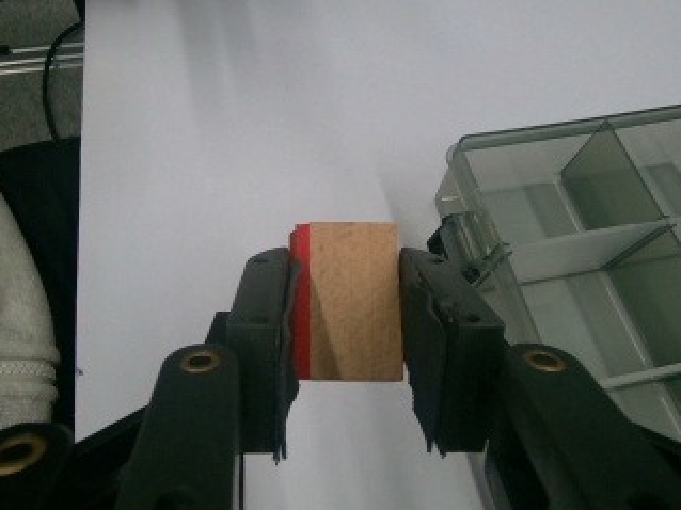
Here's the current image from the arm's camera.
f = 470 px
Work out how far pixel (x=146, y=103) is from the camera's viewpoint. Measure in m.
0.231 meters

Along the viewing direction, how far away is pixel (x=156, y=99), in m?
0.233 meters

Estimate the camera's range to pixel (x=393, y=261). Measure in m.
0.088 meters

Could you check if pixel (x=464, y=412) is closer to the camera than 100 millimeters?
Yep

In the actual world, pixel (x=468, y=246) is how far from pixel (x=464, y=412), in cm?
10.6 centimeters

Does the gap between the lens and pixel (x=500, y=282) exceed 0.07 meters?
Yep

